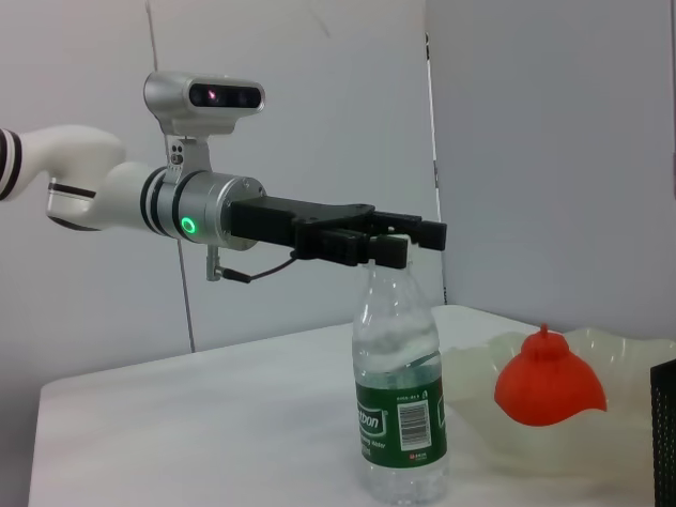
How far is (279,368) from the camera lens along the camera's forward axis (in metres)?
0.780

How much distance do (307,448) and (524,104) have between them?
53.3 centimetres

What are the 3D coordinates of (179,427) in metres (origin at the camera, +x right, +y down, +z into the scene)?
(-0.151, 0.165, 0.620)

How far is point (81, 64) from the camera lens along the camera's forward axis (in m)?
0.800

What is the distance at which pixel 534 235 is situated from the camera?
2.805ft

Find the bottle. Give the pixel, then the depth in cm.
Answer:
[401,425], 41.8 cm

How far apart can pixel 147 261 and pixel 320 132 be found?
303mm

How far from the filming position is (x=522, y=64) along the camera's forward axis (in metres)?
0.829

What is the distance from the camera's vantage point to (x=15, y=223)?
2.607ft

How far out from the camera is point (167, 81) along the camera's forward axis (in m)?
0.468

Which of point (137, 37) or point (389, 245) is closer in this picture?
point (389, 245)

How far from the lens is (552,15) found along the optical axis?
778 mm

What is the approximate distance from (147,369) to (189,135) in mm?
430

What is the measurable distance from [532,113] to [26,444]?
75.9 cm

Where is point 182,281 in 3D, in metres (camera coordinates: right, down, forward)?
(-0.210, 0.038, 0.879)

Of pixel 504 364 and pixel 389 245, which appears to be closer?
pixel 389 245

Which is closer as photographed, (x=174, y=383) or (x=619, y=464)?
(x=619, y=464)

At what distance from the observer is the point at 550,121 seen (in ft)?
2.637
